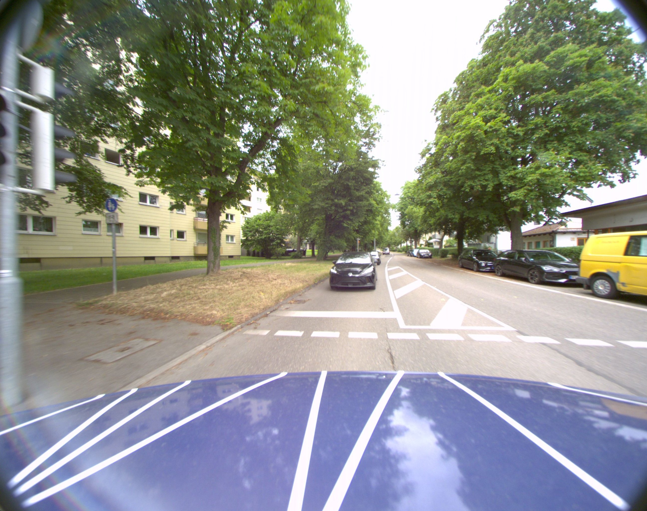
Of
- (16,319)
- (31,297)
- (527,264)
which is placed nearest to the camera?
(16,319)

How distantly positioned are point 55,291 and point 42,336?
5.66 metres

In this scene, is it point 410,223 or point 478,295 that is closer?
point 478,295

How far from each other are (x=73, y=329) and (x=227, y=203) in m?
6.19

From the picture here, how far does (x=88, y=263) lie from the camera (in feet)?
50.8

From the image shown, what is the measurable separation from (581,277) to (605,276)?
0.81 m

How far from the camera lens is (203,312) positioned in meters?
5.64

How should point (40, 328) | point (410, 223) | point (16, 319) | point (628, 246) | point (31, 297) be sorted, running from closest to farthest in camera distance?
point (40, 328)
point (16, 319)
point (628, 246)
point (31, 297)
point (410, 223)

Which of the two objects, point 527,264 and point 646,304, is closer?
point 646,304

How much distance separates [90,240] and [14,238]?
3.09 m

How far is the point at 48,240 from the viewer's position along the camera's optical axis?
13903mm

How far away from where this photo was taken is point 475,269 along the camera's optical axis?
14725 mm

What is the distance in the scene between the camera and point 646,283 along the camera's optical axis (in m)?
5.67

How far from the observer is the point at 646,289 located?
18.6ft

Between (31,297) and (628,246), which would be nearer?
(628,246)

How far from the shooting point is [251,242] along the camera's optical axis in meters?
28.6

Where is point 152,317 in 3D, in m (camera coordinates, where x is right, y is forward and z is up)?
(-4.09, 5.40, -1.40)

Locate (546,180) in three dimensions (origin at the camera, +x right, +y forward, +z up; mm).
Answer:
(11622, 11893, 4065)

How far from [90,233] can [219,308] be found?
16.9m

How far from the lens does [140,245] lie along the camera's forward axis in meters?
18.2

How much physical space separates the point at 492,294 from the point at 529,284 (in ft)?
12.4

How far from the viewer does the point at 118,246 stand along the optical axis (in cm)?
1692

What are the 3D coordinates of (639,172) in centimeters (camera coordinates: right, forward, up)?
(1616, 1168, 442)
